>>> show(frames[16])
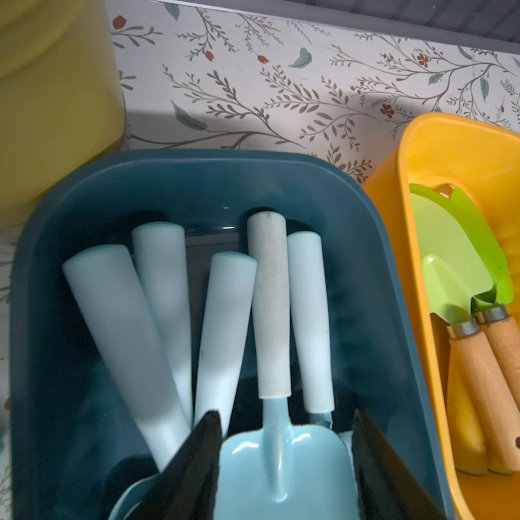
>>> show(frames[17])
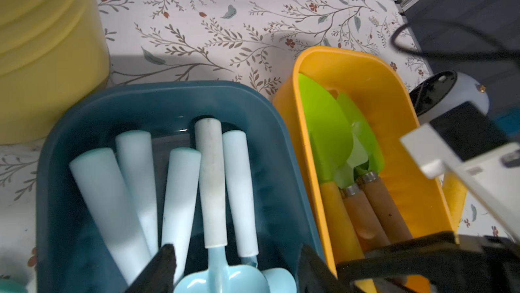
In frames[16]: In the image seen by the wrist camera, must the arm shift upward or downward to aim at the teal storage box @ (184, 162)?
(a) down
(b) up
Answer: b
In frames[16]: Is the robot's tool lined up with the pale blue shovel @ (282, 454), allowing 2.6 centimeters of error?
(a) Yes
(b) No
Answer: b
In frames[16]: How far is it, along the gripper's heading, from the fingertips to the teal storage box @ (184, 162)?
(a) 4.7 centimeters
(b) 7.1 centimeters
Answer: b
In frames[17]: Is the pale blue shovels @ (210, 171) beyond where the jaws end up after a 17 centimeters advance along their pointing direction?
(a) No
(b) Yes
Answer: a
